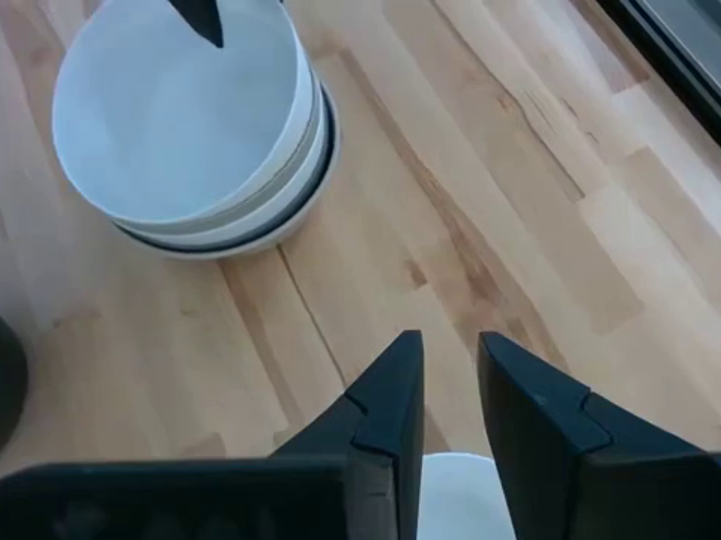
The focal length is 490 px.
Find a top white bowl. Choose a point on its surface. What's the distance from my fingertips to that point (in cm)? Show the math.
Where the fingertips would meet: pixel (464, 352), depth ≈ 10.9 cm
Top white bowl: pixel (182, 113), depth ≈ 31.6 cm
Forward = object depth - fingertip depth = 31.6 - 10.9 = 20.7 cm
Right of the fingertips ≈ -16.2 cm
Down from the fingertips ≈ -12.0 cm
Straight-line distance = √(forward² + right² + down²) = √(20.7² + (-16.2)² + (-12.0)²) = 28.9 cm
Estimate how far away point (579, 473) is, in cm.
6.1
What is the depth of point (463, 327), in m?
0.35
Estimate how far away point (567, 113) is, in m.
0.41
